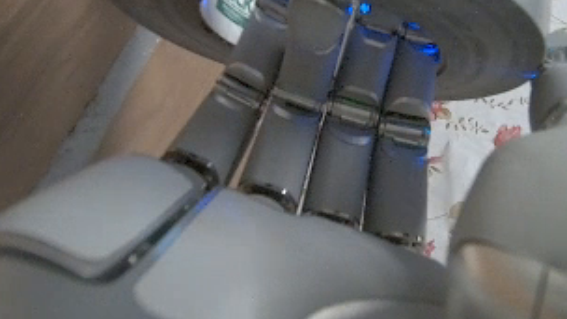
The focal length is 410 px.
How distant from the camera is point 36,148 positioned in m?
0.208

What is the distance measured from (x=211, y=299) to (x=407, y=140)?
0.218 feet

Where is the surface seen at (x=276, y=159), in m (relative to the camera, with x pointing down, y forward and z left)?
(0.000, 0.101, 0.001)

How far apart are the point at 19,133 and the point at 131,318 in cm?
17.2

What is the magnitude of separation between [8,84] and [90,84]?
0.044m

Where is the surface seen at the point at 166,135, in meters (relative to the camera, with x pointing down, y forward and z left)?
(-0.017, 0.296, 0.076)

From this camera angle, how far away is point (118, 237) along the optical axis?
6.7 cm

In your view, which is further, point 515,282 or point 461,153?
point 461,153

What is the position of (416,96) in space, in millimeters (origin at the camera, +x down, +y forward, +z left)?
(-16, 108, -37)

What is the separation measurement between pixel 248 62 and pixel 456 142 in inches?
16.95

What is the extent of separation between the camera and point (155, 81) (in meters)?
0.284

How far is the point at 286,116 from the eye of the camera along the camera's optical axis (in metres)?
0.105

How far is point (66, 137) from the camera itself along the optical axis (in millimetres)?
222

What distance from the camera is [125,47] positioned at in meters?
0.258

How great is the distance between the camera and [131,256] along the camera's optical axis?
2.55 inches

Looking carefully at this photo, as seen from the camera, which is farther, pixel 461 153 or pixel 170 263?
pixel 461 153

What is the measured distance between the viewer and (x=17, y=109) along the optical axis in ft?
0.653

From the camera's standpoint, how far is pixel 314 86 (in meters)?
0.106

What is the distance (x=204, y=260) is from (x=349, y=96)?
0.196ft

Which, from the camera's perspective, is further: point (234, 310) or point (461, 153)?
point (461, 153)

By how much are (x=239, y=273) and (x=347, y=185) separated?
4.5 cm
